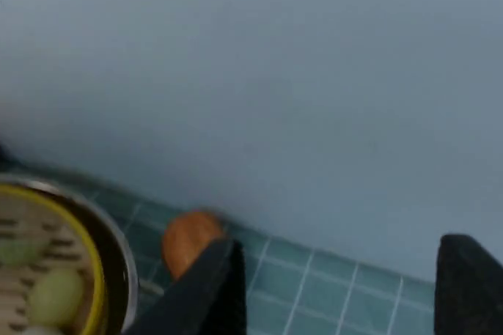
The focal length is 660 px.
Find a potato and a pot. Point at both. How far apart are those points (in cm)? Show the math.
Potato: at (188, 235), depth ≈ 63.0 cm
Pot: at (121, 265), depth ≈ 58.3 cm
Difference in the image plane ≈ 5.2 cm
Depth difference = 63.0 - 58.3 = 4.7 cm
Total distance = √(difference in the image plane² + depth difference²) = √(5.2² + 4.7²) = 7.0 cm
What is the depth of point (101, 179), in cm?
70.9
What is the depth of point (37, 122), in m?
0.66
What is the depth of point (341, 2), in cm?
45.6
